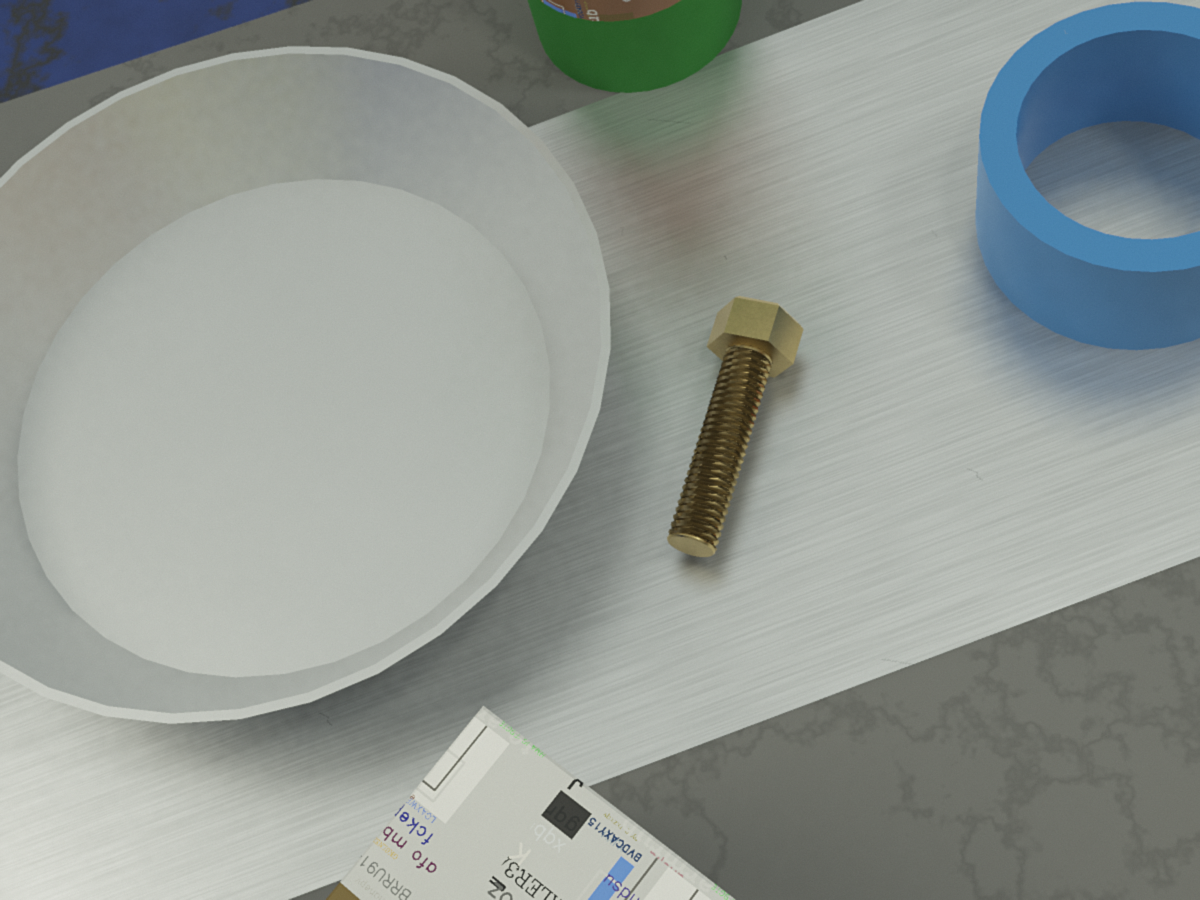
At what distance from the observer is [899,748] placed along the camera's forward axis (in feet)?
1.682

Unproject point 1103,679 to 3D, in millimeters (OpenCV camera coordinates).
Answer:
(146, 67, 511)

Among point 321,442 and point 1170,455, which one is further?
point 321,442

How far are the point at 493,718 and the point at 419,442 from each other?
6.52 inches

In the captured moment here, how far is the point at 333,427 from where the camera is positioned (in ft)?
1.920

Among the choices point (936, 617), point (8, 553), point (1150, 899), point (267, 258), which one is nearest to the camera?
point (1150, 899)

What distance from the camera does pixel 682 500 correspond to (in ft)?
1.770

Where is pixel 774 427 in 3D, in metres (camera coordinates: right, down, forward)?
(0.056, -0.007, 0.563)

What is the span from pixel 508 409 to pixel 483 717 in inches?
6.54

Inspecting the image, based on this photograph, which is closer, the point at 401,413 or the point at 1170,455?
the point at 1170,455

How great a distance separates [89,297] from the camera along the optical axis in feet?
2.050

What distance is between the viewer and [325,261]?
2.016 ft

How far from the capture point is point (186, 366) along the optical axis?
1.986 feet

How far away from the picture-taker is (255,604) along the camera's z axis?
0.562m

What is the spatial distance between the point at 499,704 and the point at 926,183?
225 millimetres

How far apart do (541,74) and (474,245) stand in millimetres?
77

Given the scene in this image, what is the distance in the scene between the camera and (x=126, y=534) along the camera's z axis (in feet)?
1.906

